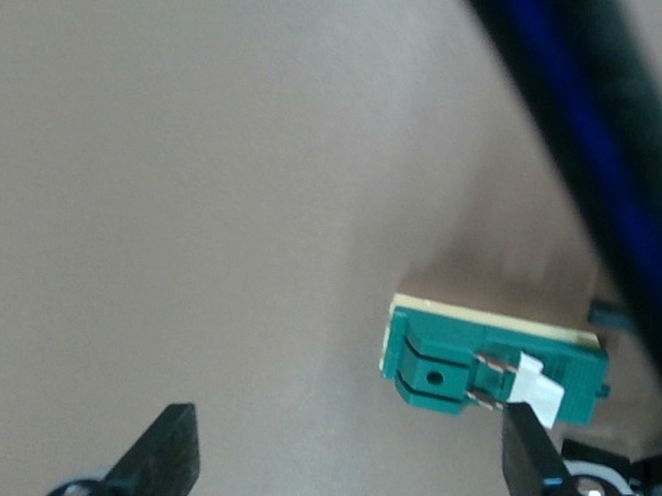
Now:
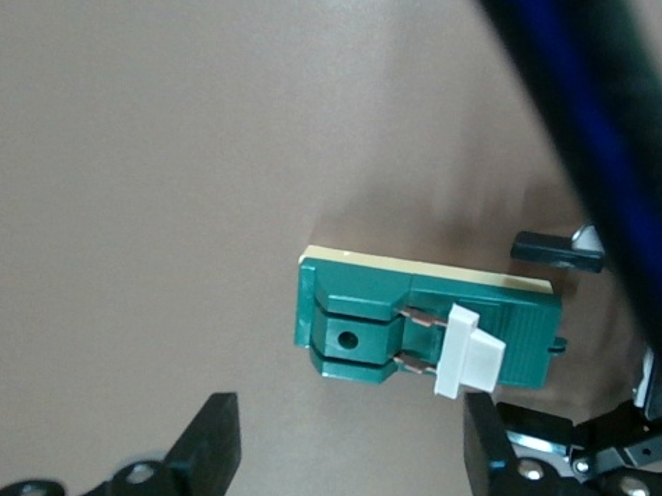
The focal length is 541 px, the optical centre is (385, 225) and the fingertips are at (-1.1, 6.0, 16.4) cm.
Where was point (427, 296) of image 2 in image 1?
[500, 345]
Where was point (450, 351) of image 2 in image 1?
[518, 393]
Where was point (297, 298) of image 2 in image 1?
[387, 338]
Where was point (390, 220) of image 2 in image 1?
[467, 277]
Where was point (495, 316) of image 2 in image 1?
[553, 364]
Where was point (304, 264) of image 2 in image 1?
[396, 311]
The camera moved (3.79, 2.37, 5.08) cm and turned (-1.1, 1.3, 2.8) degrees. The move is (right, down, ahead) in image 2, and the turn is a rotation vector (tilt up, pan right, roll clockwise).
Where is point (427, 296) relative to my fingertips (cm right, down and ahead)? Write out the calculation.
Same point in image 1: (500, 345)
Lens distortion: small
Without the rotation = (500, 345) rotated by (1.1, -1.3, -2.8) degrees = (492, 328)
Shift in x = 492 − 427 = 65 px
Pixels from centre = 492 − 385 = 107 px
Depth = (focal length × move right − pixels from centre × move ahead) ÷ shift = (541 × 3.79 − 107 × 5.08) ÷ 65 = (2050.39 − 543.56) ÷ 65 = 1506.83 ÷ 65 = 23.2 cm
Right of the camera = (x − centre x) × depth ÷ focal length = (427 − 385) × 23.2 ÷ 541 = 1.8 cm
Down from the camera = (y − centre y) × depth ÷ focal length = (296 − 225) × 23.2 ÷ 541 = 3.0 cm
From the fingertips = (right, down, depth) − fingertips = (1.8, 3.0, 23.2) − (-1.1, 6.0, 16.4) = (2.9, -3.0, 6.8) cm
If I closed now, would that point be between the fingertips? no
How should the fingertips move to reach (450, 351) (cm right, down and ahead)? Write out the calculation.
Same point in image 1: (518, 393)
Lens distortion: small
Without the rotation = (518, 393) rotated by (1.1, -1.3, -2.8) degrees = (512, 374)
Shift in x = 512 − 450 = 62 px
Pixels from centre = 512 − 385 = 127 px
Depth = (focal length × move right − pixels from centre × move ahead) ÷ shift = (541 × 3.79 − 127 × 5.08) ÷ 62 = (2050.39 − 645.16) ÷ 62 = 1405.23 ÷ 62 = 22.7 cm
Right of the camera = (x − centre x) × depth ÷ focal length = (450 − 385) × 22.7 ÷ 541 = 2.7 cm
Down from the camera = (y − centre y) × depth ÷ focal length = (351 − 225) × 22.7 ÷ 541 = 5.3 cm
From the fingertips = (right, down, depth) − fingertips = (2.7, 5.3, 22.7) − (-1.1, 6.0, 16.4) = (3.8, -0.7, 6.3) cm
If I closed now, would that point be between the fingertips? no
